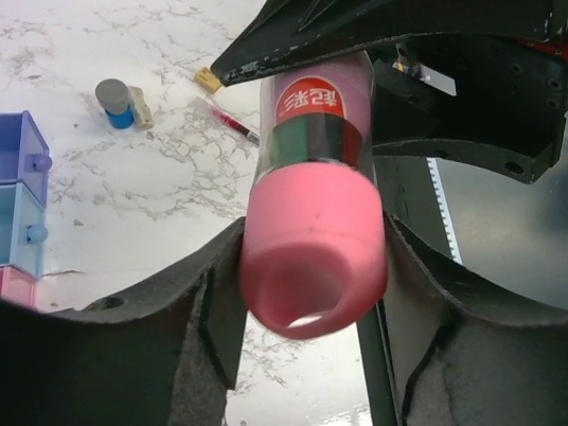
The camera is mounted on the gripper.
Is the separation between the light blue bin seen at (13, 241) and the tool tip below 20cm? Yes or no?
no

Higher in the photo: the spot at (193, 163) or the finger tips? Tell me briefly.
In the photo, the spot at (193, 163) appears higher than the finger tips.

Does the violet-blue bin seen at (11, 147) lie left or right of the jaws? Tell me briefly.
The violet-blue bin seen at (11, 147) is positioned to the gripper's left.

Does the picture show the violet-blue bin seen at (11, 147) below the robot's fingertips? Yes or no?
No.

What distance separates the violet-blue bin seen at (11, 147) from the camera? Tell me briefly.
Looking through the camera, the violet-blue bin seen at (11, 147) is about 44.2cm away.

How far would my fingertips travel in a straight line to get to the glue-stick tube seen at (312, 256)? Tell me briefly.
Right now, the glue-stick tube seen at (312, 256) is 4.3cm from the gripper tips.

